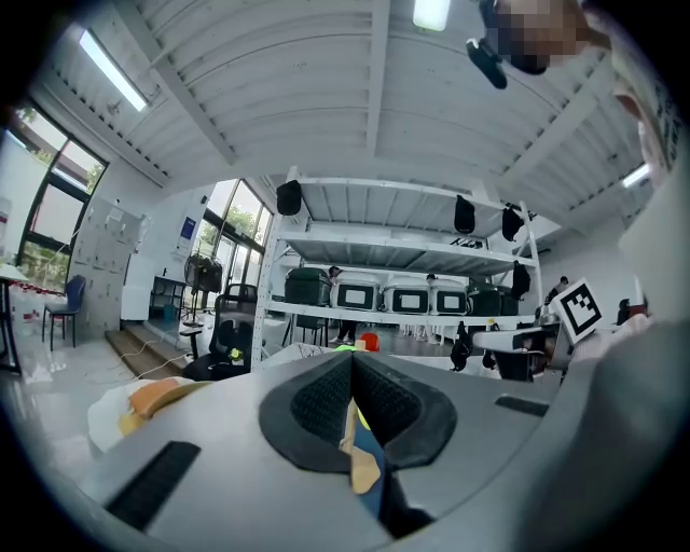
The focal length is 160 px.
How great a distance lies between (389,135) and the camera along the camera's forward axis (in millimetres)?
1464

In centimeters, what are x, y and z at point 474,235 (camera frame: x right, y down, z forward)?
(132.0, -40.0, 144.4)

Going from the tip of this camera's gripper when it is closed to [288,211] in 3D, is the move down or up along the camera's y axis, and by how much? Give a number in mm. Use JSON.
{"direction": "up", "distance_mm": 439}

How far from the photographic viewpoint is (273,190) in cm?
530.3

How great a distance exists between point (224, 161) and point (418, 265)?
8.953ft

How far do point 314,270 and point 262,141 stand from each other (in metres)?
1.937

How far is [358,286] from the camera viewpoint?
3.325ft

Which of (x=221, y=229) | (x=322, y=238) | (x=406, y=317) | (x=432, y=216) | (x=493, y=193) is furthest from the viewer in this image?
(x=221, y=229)

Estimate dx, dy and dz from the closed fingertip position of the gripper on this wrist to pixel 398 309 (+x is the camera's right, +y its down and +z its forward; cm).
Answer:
(29.2, 17.2, 85.5)

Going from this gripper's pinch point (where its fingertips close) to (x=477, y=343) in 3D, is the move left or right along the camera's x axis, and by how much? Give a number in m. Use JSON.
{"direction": "right", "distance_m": 0.168}

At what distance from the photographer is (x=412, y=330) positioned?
4.547 metres

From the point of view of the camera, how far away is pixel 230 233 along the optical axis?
4.188 meters

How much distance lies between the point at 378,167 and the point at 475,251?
1.513 metres

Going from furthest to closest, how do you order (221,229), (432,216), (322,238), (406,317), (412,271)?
(221,229)
(412,271)
(432,216)
(322,238)
(406,317)

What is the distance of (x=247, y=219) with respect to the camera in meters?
4.939

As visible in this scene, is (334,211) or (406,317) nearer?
(406,317)

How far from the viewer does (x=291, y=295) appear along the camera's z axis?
1.016 meters

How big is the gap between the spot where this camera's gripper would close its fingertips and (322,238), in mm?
855

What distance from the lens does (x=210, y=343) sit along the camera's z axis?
113.8cm

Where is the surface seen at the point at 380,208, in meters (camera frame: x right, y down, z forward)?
(0.252, -0.538, 1.282)

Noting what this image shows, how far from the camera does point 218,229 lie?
146.05 inches

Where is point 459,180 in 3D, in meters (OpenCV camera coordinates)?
(1.403, -1.185, 1.671)

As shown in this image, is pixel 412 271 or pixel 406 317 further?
pixel 412 271

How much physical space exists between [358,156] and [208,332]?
3489mm

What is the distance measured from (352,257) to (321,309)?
0.596 metres

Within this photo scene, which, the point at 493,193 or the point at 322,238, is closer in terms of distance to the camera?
the point at 322,238

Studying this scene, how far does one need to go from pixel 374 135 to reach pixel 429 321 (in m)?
1.723
